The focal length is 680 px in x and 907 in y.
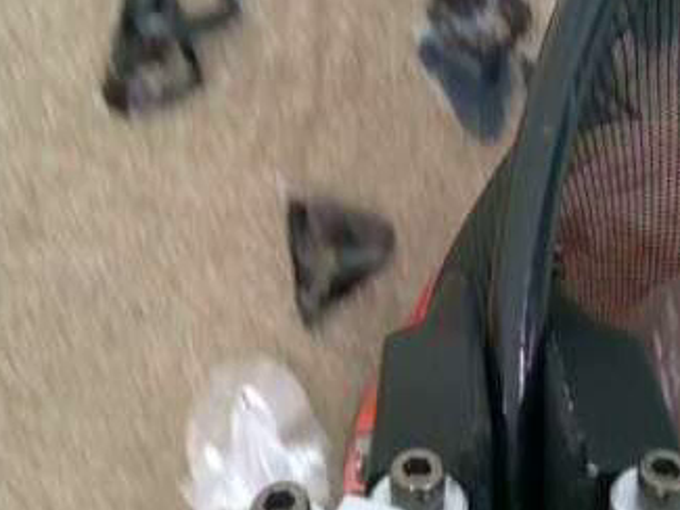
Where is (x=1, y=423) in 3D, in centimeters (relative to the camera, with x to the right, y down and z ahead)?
(-16.4, 6.3, 35.7)

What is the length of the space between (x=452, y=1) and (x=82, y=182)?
23.0cm

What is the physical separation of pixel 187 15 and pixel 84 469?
7.79 inches

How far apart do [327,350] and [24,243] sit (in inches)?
6.36

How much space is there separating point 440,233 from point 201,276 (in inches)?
5.30

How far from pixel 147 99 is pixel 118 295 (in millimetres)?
86

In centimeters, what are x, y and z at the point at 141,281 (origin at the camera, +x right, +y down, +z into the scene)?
(-10.3, 1.1, 38.0)

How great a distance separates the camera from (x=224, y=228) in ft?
1.279

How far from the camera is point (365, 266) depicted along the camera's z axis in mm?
390

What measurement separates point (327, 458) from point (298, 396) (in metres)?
0.030

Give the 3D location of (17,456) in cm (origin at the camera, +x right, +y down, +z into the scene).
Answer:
(-15.5, 7.5, 35.4)

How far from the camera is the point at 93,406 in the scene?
362 mm

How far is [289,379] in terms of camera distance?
0.371m

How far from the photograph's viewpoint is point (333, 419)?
1.210 feet

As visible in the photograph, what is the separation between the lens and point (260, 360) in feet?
1.223

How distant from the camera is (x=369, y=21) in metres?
0.424

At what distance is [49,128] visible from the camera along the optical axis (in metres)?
0.396

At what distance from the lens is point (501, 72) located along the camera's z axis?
42.1 centimetres
